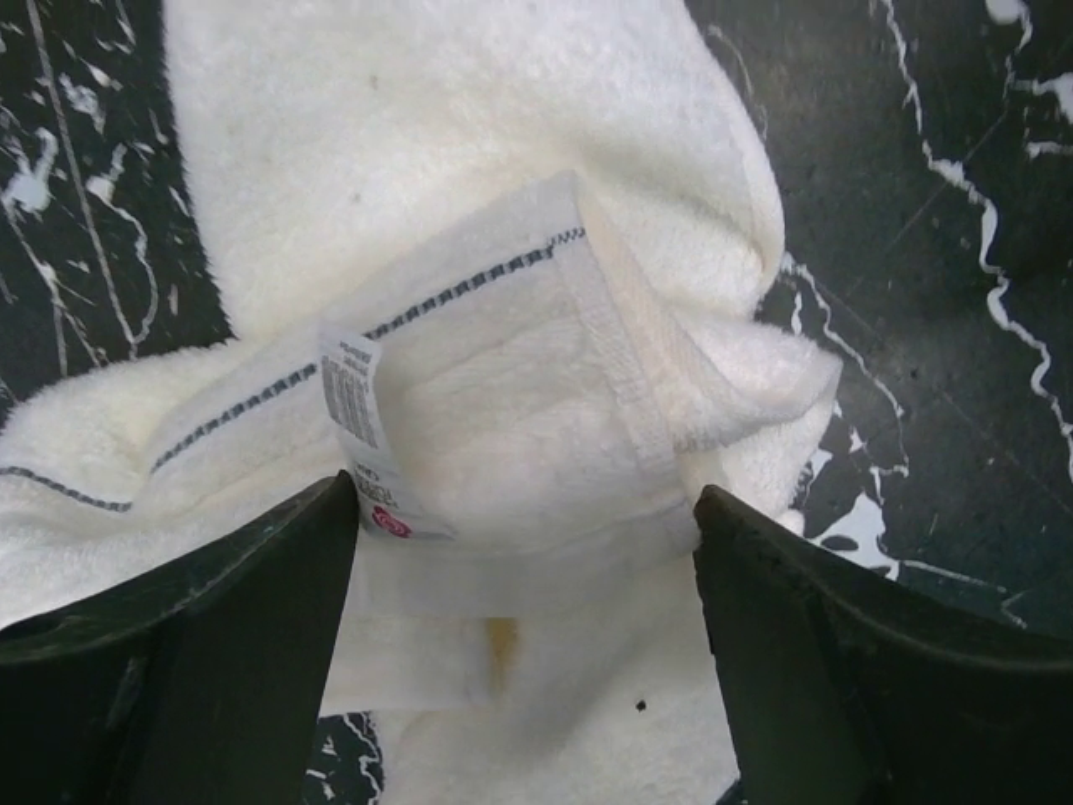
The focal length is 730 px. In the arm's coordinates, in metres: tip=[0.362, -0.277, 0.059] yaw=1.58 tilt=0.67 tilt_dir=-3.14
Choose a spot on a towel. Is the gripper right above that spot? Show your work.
Towel: pixel (476, 160)
Spot straight below the gripper: (520, 500)
Offset right in the image ≈ -0.009 m
Offset up in the image ≈ 0.070 m
Image right, in the arm's axes = (cos(yaw), sin(yaw)) = (cos(1.58), sin(1.58)) = (-0.009, 1.000)
Image up, in the arm's axes = (-sin(yaw), cos(yaw)) = (-1.000, -0.009)
Move = offset right · image right + offset up · image up = -0.009 · (-0.009, 1.000) + 0.070 · (-1.000, -0.009) = (-0.070, -0.010) m
New position = tip + move = (0.362, -0.277) + (-0.070, -0.010) = (0.292, -0.287) m
Length of the move = √((-0.070)² + (-0.010)²) = 0.071 m
Lined up (within 0.02 m)? 0.071 ≥ 0.02, so no
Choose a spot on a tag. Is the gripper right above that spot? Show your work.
Tag: pixel (393, 512)
Spot straight below the gripper: (520, 500)
Offset right in the image ≈ -0.026 m
Offset up in the image ≈ -0.001 m
Image right, in the arm's axes = (cos(yaw), sin(yaw)) = (cos(1.58), sin(1.58)) = (-0.009, 1.000)
Image up, in the arm's axes = (-sin(yaw), cos(yaw)) = (-1.000, -0.009)
Move = offset right · image right + offset up · image up = -0.026 · (-0.009, 1.000) + (-0.001) · (-1.000, -0.009) = (0.001, -0.026) m
New position = tip + move = (0.362, -0.277) + (0.001, -0.026) = (0.363, -0.303) m
Length of the move = √(0.001² + (-0.026)²) = 0.026 m
Lined up (within 0.02 m)? 0.026 ≥ 0.02, so no
